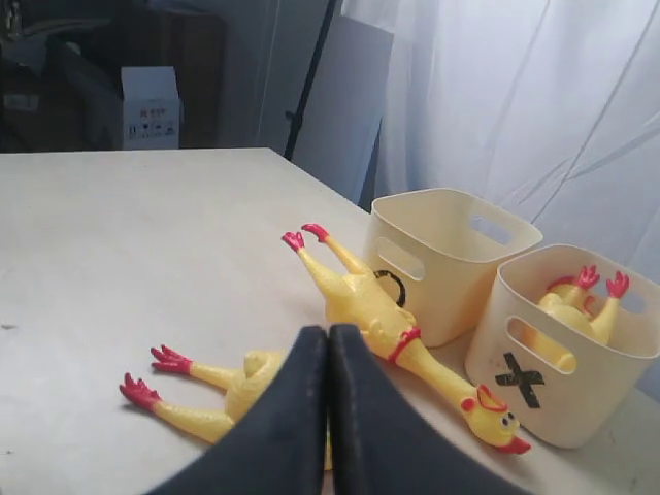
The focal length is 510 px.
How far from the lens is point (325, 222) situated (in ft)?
3.083

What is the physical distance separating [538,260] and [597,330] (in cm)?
11.2

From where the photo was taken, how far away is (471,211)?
823mm

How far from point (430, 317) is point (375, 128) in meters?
0.836

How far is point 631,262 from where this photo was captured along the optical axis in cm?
81.3

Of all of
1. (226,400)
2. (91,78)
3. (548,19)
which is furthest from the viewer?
(91,78)

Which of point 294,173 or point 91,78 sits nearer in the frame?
point 294,173

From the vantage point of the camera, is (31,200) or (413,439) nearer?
(413,439)

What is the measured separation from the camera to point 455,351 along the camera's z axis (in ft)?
2.188

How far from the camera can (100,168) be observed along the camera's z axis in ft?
3.031

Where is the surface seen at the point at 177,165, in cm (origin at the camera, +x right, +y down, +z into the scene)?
(-30.1, -12.1, 102.0)

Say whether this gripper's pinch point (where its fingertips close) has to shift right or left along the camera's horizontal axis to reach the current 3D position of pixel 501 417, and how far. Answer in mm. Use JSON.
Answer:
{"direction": "right", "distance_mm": 173}

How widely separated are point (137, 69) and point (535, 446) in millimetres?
1601

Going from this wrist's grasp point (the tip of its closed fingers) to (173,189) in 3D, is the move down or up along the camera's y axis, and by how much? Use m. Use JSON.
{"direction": "up", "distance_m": 0.098}

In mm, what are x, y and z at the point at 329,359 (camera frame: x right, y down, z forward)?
(0, 26, 98)

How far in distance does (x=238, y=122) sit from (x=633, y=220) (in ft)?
5.104

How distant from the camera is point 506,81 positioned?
3.135ft

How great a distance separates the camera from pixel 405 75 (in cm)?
121.1

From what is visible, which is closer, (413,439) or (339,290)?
(413,439)

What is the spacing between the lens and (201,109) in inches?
80.73

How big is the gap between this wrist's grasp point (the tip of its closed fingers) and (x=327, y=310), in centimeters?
51.3

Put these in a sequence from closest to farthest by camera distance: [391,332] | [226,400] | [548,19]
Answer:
[226,400], [391,332], [548,19]

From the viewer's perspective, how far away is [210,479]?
0.062 m

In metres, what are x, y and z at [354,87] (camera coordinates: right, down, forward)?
(0.073, -0.389, 1.428)

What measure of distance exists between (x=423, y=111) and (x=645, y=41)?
465 mm

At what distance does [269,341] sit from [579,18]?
28.38 inches

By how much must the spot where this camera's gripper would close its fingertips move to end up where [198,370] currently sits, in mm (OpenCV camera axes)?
(-132, 117, 404)
